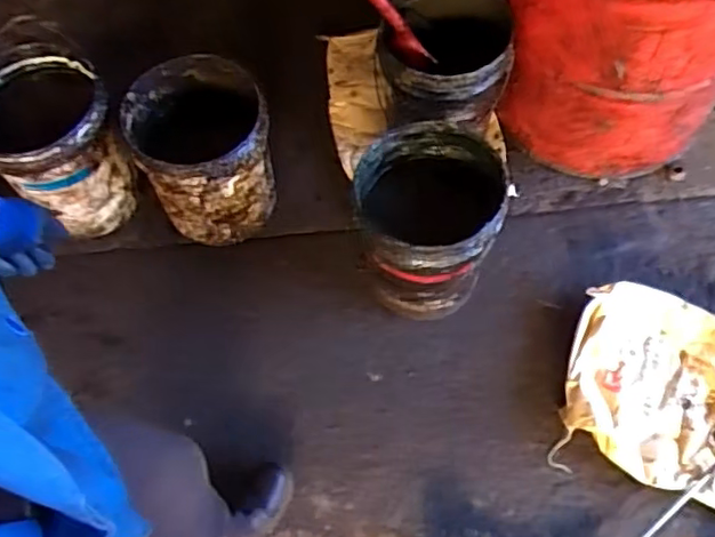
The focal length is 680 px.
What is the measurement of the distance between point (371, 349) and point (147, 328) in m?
0.577

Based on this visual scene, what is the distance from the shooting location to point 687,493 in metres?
1.416

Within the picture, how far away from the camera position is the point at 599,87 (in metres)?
1.547

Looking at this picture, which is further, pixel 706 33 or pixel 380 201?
pixel 380 201

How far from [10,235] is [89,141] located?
0.846 m

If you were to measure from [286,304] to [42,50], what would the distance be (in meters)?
0.862

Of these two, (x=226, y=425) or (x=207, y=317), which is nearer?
(x=226, y=425)

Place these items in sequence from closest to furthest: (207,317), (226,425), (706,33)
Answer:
1. (706,33)
2. (226,425)
3. (207,317)

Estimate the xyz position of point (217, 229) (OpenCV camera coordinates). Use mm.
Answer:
(-356, -100, 1741)

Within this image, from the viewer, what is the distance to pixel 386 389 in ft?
5.250

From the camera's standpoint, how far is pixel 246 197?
1.671m

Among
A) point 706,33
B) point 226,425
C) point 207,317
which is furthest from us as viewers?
point 207,317

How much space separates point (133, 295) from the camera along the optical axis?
1.796 m

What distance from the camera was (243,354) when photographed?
168.9 cm

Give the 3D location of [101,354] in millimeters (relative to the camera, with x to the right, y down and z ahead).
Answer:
(-632, 212, 1684)

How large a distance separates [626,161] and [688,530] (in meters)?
0.907

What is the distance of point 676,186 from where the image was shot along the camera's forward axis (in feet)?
6.005

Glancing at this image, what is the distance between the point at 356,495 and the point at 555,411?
1.568ft

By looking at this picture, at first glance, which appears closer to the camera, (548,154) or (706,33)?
(706,33)

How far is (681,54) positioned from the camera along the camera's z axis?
1436 mm

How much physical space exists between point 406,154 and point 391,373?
511 mm

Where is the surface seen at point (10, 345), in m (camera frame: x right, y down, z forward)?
(-0.196, 0.044, 0.387)

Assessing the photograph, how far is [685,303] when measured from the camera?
1.611 meters
